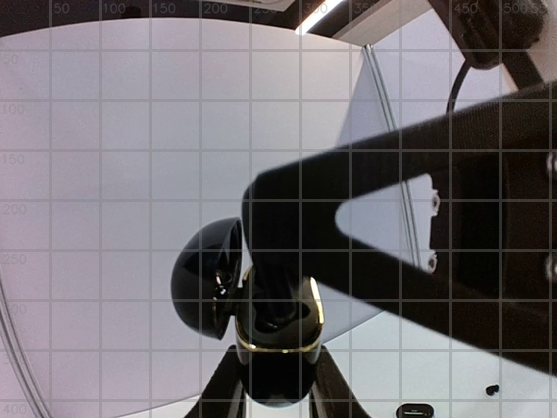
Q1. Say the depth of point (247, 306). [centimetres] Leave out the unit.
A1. 7.0

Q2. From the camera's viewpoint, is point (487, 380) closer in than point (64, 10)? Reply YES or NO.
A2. YES

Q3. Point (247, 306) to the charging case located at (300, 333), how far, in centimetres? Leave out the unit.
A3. 1.4

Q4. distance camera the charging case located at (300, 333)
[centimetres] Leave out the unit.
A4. 6.7

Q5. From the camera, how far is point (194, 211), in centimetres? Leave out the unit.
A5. 63.8

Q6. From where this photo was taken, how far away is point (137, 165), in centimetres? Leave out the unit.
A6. 58.2

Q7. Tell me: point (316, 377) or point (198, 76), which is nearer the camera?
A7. point (316, 377)

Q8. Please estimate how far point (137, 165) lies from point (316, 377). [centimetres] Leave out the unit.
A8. 60.7

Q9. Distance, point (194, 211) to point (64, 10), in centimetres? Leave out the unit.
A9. 202.8

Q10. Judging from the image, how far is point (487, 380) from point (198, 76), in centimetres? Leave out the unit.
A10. 91.4

